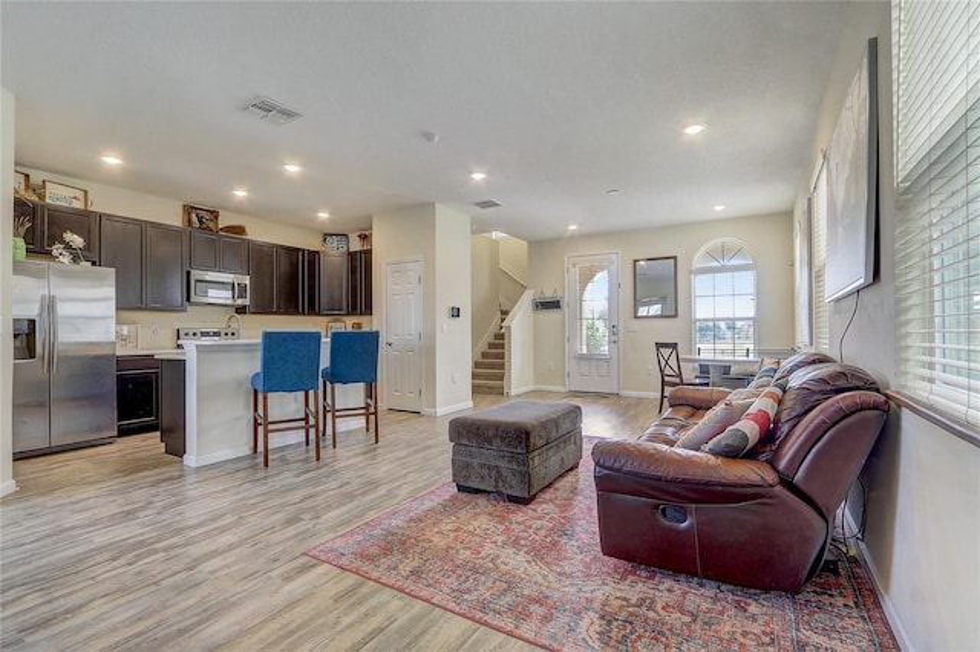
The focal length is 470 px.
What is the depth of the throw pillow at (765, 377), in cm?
315.0
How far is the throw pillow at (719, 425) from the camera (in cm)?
209.4
